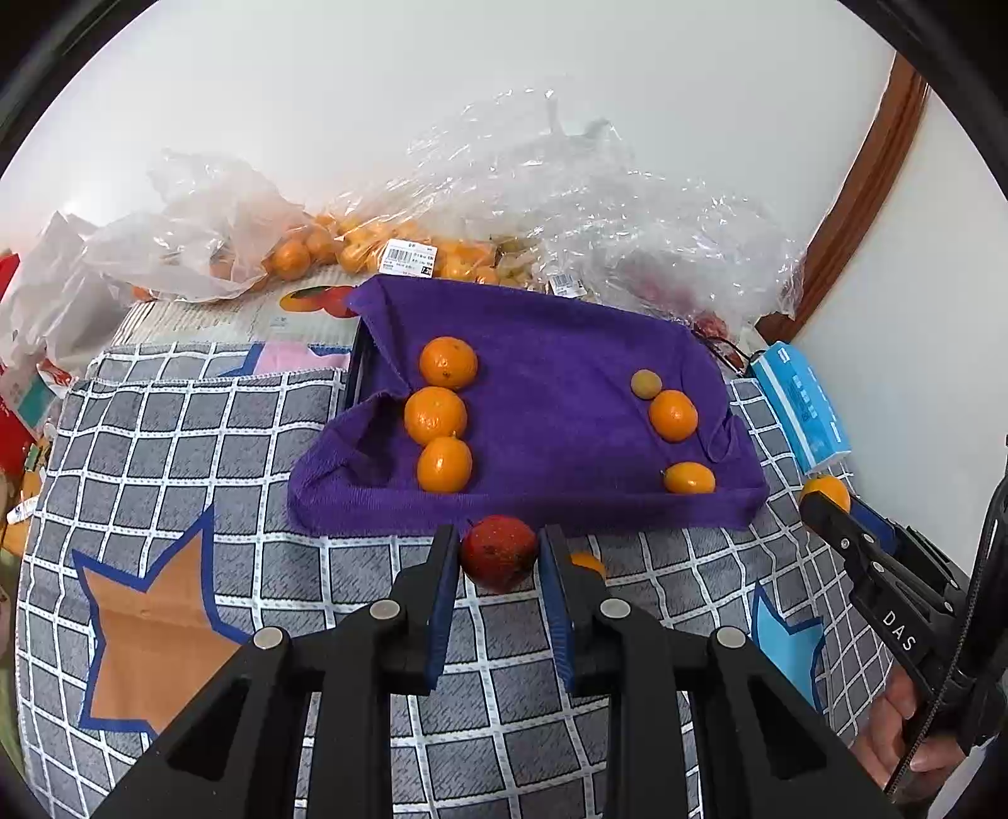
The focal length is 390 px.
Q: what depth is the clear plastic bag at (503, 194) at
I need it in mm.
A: 333 millimeters
